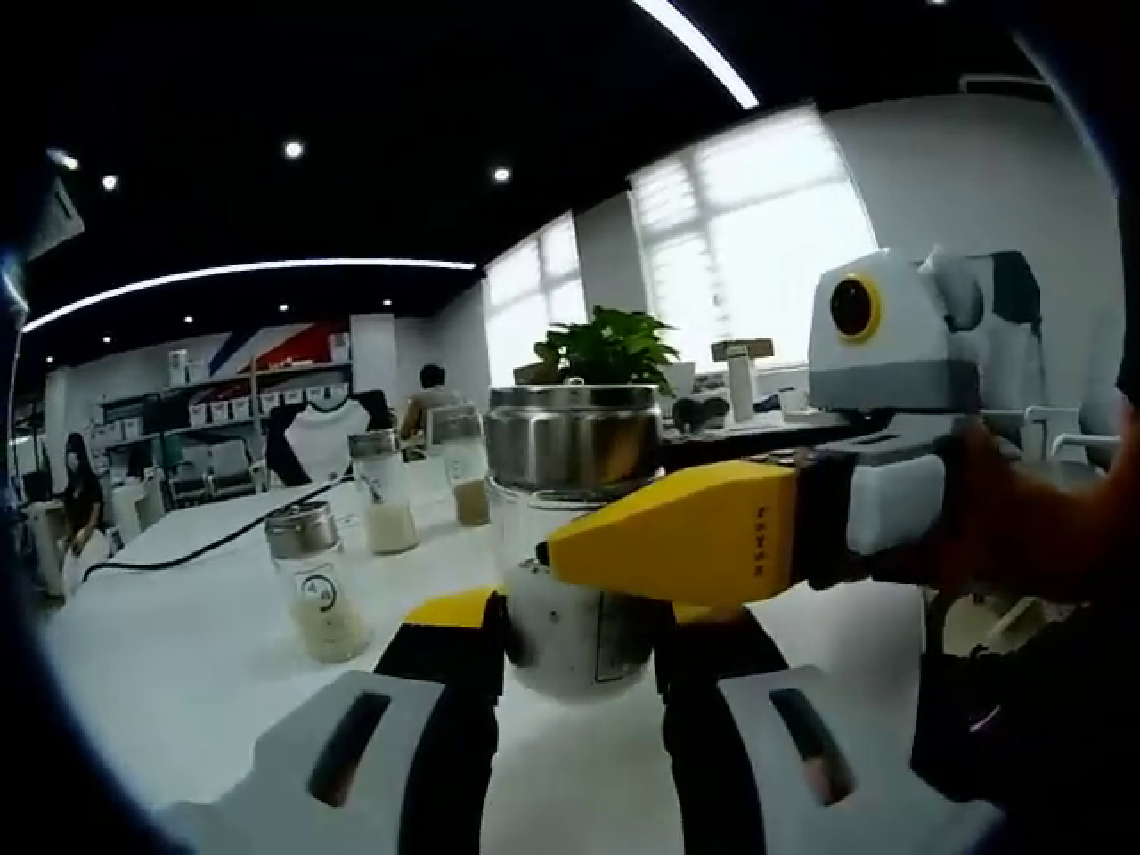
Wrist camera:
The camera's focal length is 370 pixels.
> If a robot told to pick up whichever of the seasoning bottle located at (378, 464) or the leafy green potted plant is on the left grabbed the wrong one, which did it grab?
the leafy green potted plant
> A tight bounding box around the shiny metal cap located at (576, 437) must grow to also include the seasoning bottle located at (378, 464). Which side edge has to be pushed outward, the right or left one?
left
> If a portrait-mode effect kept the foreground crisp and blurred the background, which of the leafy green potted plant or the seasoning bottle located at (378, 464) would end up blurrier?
the leafy green potted plant
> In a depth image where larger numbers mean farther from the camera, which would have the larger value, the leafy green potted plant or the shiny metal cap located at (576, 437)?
the leafy green potted plant
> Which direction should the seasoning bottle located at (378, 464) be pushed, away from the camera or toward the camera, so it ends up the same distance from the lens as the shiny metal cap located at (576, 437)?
toward the camera
